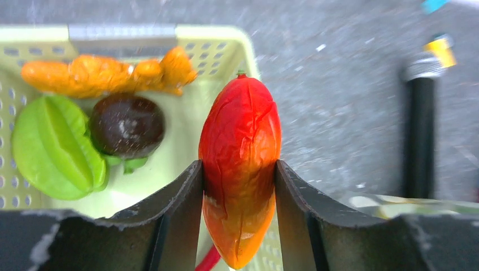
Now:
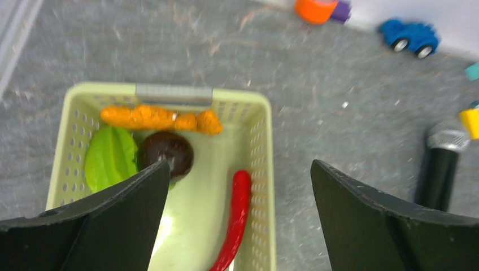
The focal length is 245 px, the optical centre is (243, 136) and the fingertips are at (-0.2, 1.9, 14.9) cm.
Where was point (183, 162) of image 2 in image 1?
[153, 125]
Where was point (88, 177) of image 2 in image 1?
[23, 166]
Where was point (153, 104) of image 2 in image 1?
[99, 55]
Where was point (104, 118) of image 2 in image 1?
[29, 79]
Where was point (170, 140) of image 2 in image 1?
[131, 99]
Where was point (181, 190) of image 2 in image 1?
[157, 164]
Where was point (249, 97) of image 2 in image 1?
[222, 32]
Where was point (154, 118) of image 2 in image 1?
[104, 72]
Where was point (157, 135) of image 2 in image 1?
[112, 97]
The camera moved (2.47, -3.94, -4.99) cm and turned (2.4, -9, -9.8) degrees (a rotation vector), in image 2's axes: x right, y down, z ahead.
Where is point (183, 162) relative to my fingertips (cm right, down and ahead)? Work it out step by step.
Match in image 1: (153, 125)
Lens distortion: small
Corrected for the turn = (153, 125) rotated by (-2.4, 9, 9.8) degrees = (197, 124)
Shift in y = 124 - 162 = -38 px
Pixels from centre = 124 - 136 = -12 px
Depth = (focal length × move down - pixels from centre × move ahead) / shift = (245 × (-3.94) - (-12) × (-4.99)) / (-38) = (-965.3 - 59.88) / (-38) = -1025.18 / (-38) = 27.0 cm
Right of the camera = (x - centre x) × depth / focal length = (183 - 243) × 27.0 / 245 = -6.6 cm
Down from the camera = (y - centre y) × depth / focal length = (162 - 136) × 27.0 / 245 = 2.9 cm
Offset = (right, down, depth) - fingertips = (-6.6, 2.9, 27.0) - (-0.2, 1.9, 14.9) = (-6.4, 1.0, 12.1) cm
Is that point where the fingertips would close? no
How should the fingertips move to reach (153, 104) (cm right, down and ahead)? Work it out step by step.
Match in image 1: (99, 55)
Lens distortion: small
Corrected for the turn = (99, 55) rotated by (-2.4, 9, 9.8) degrees = (161, 53)
Shift in y = 53 - 104 = -51 px
Pixels from centre = 53 - 136 = -83 px
Depth = (focal length × move down - pixels from centre × move ahead) / shift = (245 × (-3.94) - (-83) × (-4.99)) / (-51) = (-965.3 - 414.17) / (-51) = -1379.47 / (-51) = 27.0 cm
Right of the camera = (x - centre x) × depth / focal length = (153 - 243) × 27.0 / 245 = -9.9 cm
Down from the camera = (y - centre y) × depth / focal length = (104 - 136) × 27.0 / 245 = -3.5 cm
Offset = (right, down, depth) - fingertips = (-9.9, -3.5, 27.0) - (-0.2, 1.9, 14.9) = (-9.7, -5.4, 12.1) cm
Is that point where the fingertips would close? no
